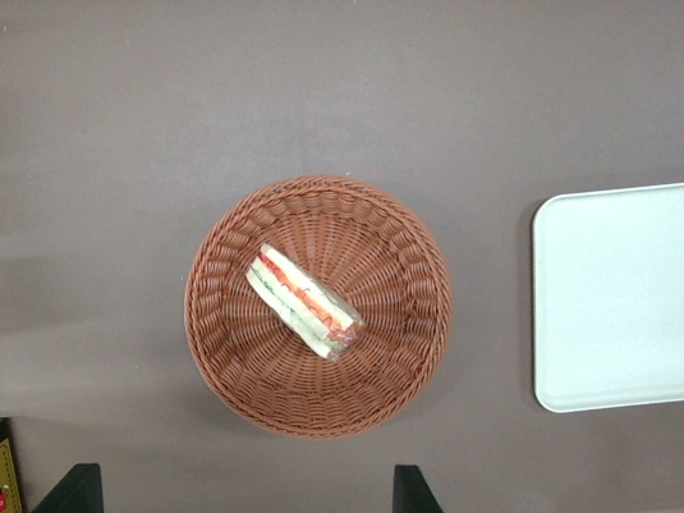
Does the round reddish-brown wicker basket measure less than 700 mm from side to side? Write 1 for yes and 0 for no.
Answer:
1
